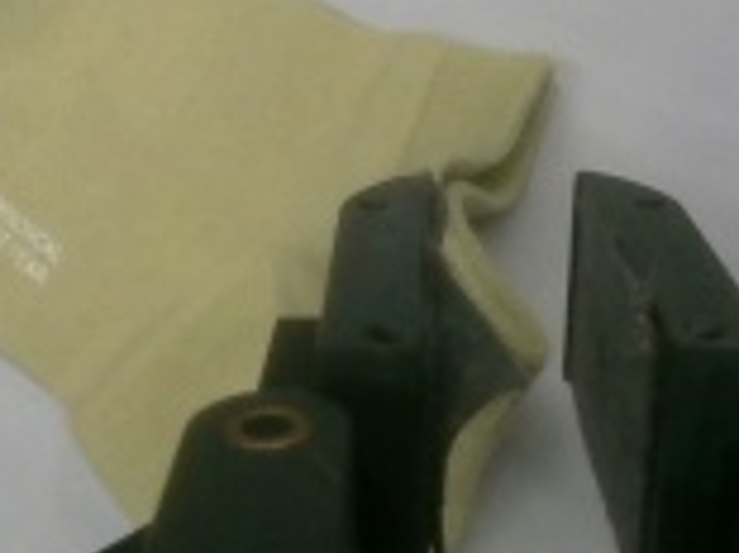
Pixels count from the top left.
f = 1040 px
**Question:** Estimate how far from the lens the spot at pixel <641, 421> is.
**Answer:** 76 millimeters

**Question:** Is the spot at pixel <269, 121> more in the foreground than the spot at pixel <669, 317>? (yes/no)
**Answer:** no

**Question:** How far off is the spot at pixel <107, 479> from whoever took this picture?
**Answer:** 160 millimeters

